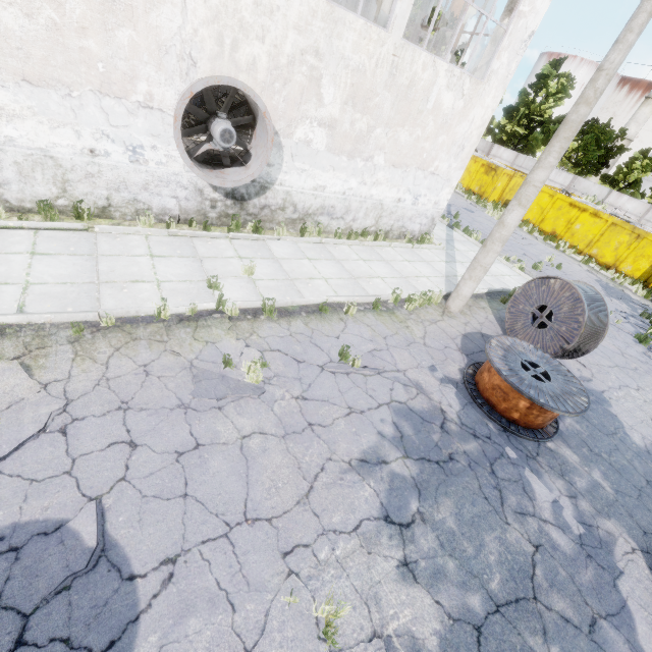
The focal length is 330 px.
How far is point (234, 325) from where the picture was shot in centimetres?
628

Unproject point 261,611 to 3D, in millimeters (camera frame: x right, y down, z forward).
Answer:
(-634, 2799, 3193)

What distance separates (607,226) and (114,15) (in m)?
24.9

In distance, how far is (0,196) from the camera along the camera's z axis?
6719mm

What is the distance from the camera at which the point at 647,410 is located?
8.36 metres

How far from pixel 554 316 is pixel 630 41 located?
5336 mm

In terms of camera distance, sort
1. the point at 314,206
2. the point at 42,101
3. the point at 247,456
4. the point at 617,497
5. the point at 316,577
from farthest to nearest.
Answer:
1. the point at 314,206
2. the point at 42,101
3. the point at 617,497
4. the point at 247,456
5. the point at 316,577

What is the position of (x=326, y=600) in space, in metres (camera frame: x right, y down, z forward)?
(0.01, 2.85, 3.38)

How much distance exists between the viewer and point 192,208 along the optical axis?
28.3 feet

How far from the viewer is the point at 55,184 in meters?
7.01

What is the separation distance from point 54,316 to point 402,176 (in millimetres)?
10392

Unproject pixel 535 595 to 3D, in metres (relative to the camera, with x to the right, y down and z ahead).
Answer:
(2.61, 3.35, 4.06)

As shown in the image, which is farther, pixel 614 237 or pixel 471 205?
pixel 471 205

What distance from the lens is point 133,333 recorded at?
5.40 metres

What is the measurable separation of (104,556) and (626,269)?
85.2 ft

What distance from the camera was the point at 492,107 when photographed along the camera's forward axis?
10969 millimetres

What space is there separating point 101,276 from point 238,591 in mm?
5802

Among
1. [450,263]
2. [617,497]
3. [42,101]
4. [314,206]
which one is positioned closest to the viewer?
[617,497]

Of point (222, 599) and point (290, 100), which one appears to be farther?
point (290, 100)

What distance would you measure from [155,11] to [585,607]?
11546 mm

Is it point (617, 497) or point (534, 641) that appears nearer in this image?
point (534, 641)

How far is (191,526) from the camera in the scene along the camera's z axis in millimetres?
3568

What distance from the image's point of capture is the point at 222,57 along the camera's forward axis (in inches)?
272
